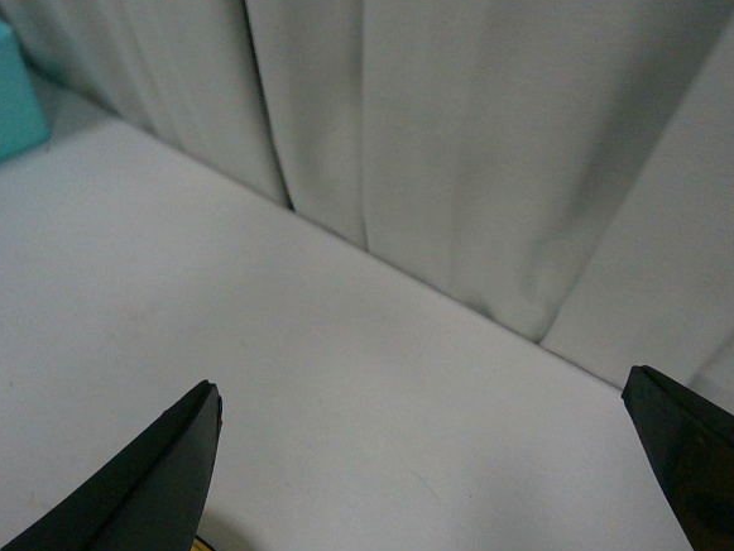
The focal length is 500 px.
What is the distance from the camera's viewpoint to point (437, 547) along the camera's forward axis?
256 mm

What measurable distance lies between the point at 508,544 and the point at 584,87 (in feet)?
0.726

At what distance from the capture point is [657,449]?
9.1 centimetres

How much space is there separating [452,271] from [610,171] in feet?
0.434

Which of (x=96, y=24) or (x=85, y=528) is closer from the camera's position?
(x=85, y=528)

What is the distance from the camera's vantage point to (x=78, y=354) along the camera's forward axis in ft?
1.081

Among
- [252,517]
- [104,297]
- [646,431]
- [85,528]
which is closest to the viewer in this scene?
[85,528]

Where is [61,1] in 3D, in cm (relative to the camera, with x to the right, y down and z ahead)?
(-26.6, -23.8, 42.7)

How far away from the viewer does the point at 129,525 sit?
6.9 cm

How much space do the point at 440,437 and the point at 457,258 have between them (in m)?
0.111

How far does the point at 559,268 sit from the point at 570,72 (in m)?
0.112

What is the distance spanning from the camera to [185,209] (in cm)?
43.0

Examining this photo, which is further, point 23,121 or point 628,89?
point 23,121

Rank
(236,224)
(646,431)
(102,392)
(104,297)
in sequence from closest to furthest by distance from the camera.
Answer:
(646,431), (102,392), (104,297), (236,224)

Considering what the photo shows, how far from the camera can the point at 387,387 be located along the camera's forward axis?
12.56 inches

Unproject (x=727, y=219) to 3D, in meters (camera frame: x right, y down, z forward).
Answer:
(0.132, -0.021, 0.184)

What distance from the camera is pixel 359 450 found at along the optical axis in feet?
0.951

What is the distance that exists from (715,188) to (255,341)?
26.8cm

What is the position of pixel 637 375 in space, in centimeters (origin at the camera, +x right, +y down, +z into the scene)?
(5.3, 2.0, 9.9)

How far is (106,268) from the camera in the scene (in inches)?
15.10

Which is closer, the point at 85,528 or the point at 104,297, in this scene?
the point at 85,528

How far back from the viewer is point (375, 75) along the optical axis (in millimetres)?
249

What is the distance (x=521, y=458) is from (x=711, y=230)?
0.163 metres
